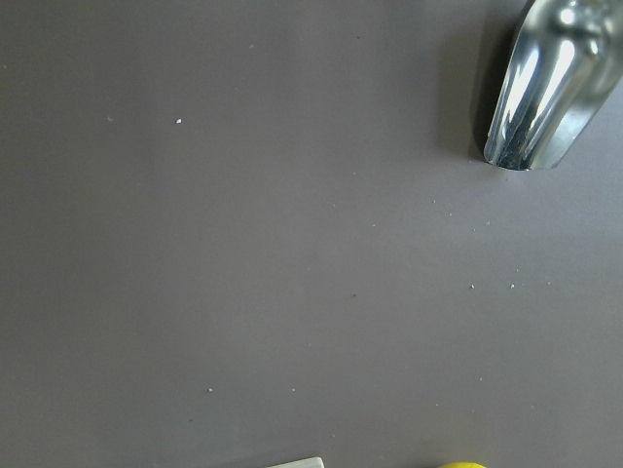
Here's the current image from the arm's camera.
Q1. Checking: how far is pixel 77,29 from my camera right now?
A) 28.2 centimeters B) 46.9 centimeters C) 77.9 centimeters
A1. A

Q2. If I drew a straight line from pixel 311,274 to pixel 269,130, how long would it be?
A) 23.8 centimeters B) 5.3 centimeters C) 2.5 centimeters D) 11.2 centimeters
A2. D

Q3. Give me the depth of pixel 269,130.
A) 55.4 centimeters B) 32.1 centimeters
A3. B

